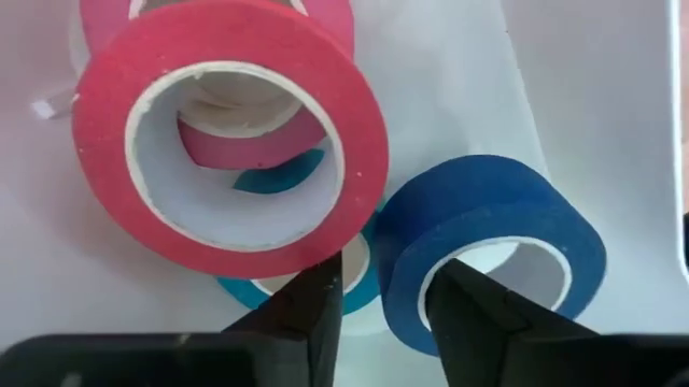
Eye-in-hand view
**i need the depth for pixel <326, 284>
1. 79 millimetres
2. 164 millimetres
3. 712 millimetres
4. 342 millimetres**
1.

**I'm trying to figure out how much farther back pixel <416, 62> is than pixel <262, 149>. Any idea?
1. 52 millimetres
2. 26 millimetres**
2.

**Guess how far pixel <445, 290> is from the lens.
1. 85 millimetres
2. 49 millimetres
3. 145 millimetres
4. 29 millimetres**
1.

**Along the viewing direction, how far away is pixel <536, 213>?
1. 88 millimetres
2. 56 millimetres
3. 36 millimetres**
1.

